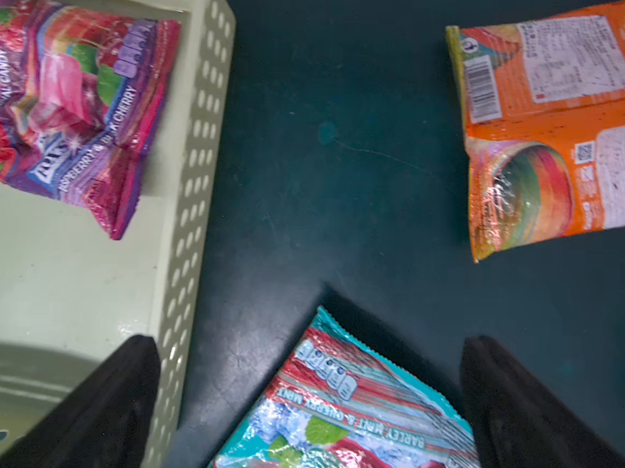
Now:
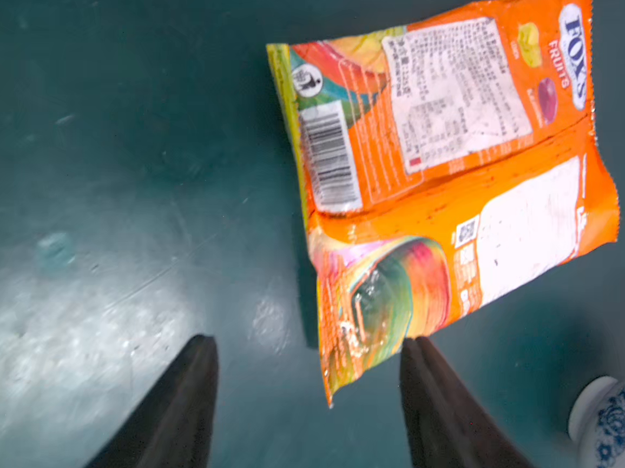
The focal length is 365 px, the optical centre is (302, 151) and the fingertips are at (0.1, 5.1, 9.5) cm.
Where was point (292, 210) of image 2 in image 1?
[453, 134]
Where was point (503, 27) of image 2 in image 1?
[612, 20]
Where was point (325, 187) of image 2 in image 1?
[477, 106]
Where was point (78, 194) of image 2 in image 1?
[340, 103]
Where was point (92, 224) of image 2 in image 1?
[344, 118]
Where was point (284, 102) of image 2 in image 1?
[455, 56]
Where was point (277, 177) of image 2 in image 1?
[447, 114]
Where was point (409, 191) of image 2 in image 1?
[536, 113]
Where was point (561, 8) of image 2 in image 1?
out of view
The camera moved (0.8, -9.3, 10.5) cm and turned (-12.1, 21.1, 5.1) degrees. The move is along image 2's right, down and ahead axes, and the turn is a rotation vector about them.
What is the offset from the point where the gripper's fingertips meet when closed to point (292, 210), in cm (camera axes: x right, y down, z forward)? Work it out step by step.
In image 1: (453, 134)
Lens distortion: small
Corrected for the turn = (453, 134) rotated by (12.1, -21.1, -5.1) degrees = (308, 51)
Disparity in y = 51 - 210 = -159 px
Pixels from centre = 51 - 151 = -100 px
Depth = (focal length × move down - pixels from centre × move ahead) / disparity = (365 × (-9.3) - (-100) × 10.5) / (-159) = (-3394.5 - (-1050)) / (-159) = -2344.5 / (-159) = 14.7 cm
Right of the camera ≈ -0.4 cm
Down from the camera ≈ 2.2 cm
From the fingertips = (right, down, depth) - fingertips = (-0.4, 2.2, 14.7) - (0.1, 5.1, 9.5) = (-0.5, -2.9, 5.2) cm
Is that point where the fingertips would close? no
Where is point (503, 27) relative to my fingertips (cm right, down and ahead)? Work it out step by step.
In image 1: (612, 20)
Lens distortion: small, but non-square pixels can throw off triangulation
Depth ≈ 15.3 cm
Right of the camera ≈ 8.4 cm
Down from the camera ≈ -4.9 cm
From the fingertips = (right, down, depth) - fingertips = (8.4, -4.9, 15.3) - (0.1, 5.1, 9.5) = (8.3, -10.0, 5.8) cm
Is that point where the fingertips would close? no
